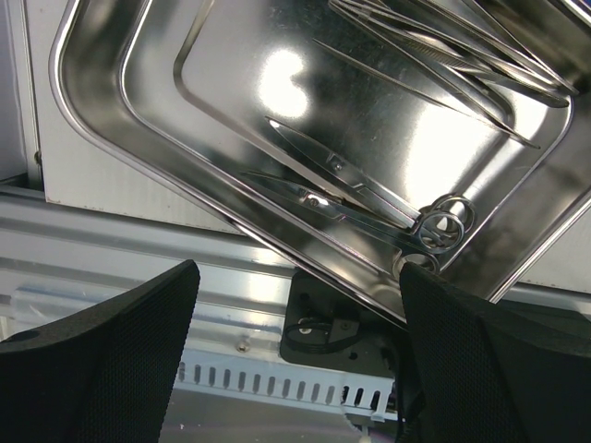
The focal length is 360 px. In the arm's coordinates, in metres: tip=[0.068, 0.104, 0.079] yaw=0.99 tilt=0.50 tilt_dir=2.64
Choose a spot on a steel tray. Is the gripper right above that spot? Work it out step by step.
Steel tray: pixel (175, 85)
Going straight down, the gripper lands at: (305, 215)
Offset right in the picture ≈ -0.071 m
Offset up in the picture ≈ 0.073 m
Picture right, in the arm's axes = (cos(yaw), sin(yaw)) = (cos(0.99), sin(0.99)) = (0.549, 0.836)
Picture up, in the arm's axes = (-sin(yaw), cos(yaw)) = (-0.836, 0.549)
Move = offset right × picture right + offset up × picture up = -0.071 × (0.549, 0.836) + 0.073 × (-0.836, 0.549) = (-0.100, -0.019) m
Target = tip + move = (0.068, 0.104) + (-0.100, -0.019) = (-0.032, 0.085) m
Distance to move = √((-0.100)² + (-0.019)²) = 0.102 m
Lined up (within 0.02 m)? 0.102 ≥ 0.02, so no
